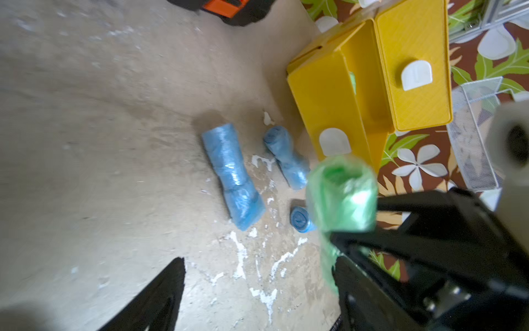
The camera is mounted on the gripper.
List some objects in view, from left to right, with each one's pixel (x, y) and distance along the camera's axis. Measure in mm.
- blue plastic bottle: [245, 206], 199 mm
- blue plastic bottle: [295, 168], 291 mm
- yellow plastic box: [345, 86], 198 mm

